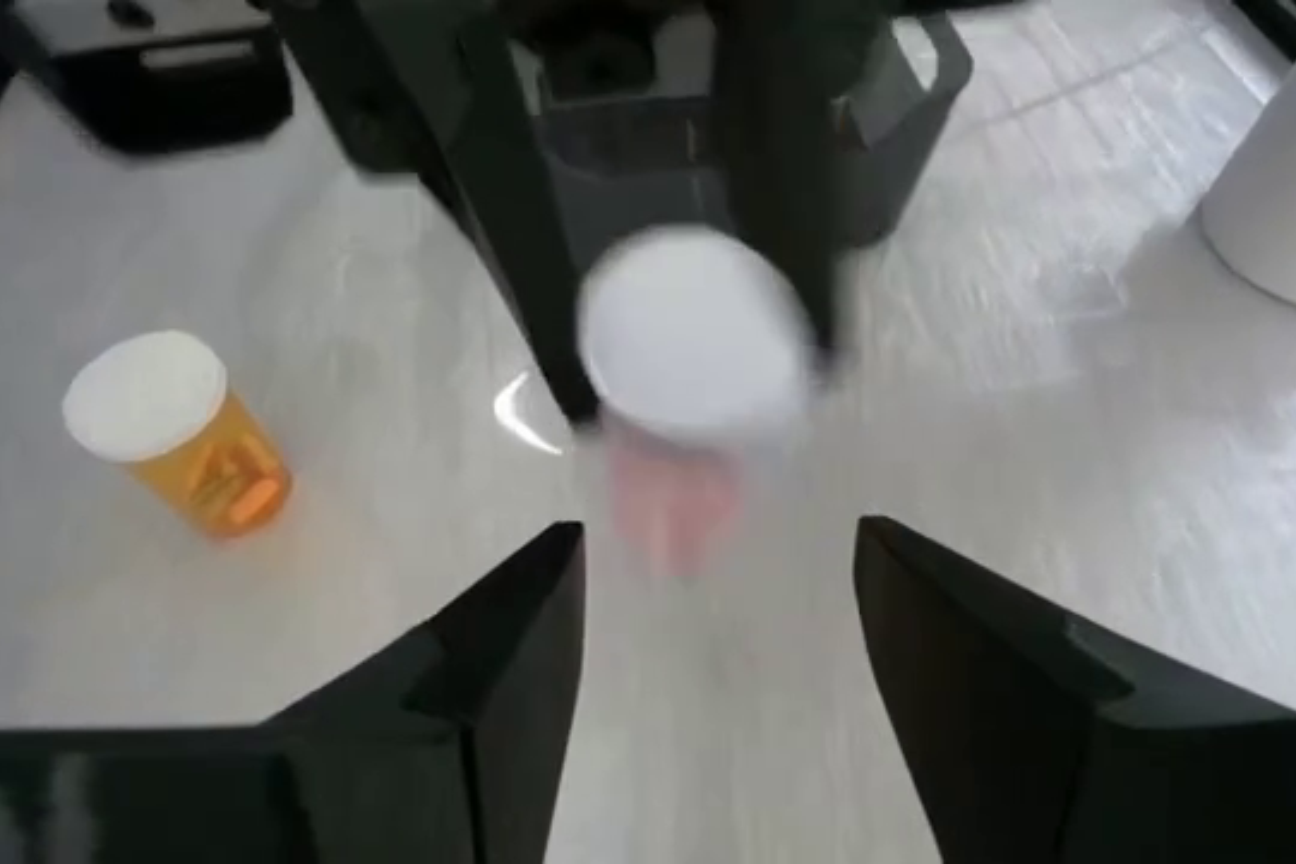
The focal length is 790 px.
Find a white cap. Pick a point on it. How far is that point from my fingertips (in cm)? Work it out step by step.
Where the fingertips would meet: pixel (744, 561), depth ≈ 10.9 cm
White cap: pixel (147, 392), depth ≈ 23.7 cm
Ahead = object depth − fingertip depth = 23.7 − 10.9 = 12.8 cm
Right of the fingertips ≈ -17.0 cm
Down from the fingertips ≈ -2.9 cm
Straight-line distance = √(ahead² + right² + down²) = √(12.8² + (-17.0)² + (-2.9)²) = 21.5 cm
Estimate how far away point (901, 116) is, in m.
0.29
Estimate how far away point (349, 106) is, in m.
0.11
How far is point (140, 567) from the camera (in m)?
0.28
